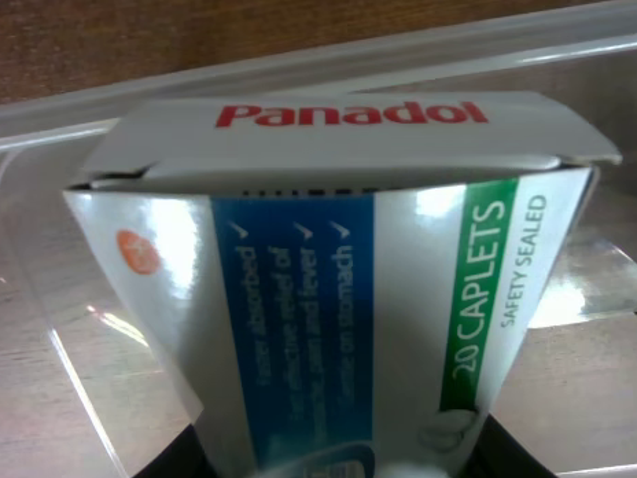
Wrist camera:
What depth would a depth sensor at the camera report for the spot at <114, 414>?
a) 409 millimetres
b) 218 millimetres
b)
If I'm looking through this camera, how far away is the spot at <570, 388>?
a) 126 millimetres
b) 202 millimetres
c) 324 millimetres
b)
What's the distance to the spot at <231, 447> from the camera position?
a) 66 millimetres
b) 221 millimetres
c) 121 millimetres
a)
